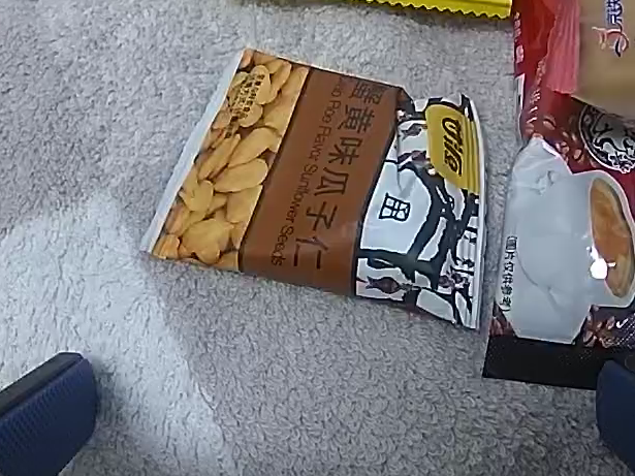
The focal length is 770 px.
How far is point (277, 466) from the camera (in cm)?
13.7
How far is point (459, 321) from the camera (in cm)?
14.8
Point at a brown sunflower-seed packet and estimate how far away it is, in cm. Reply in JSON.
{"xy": [336, 182], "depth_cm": 15.6}
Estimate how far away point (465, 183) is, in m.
0.16
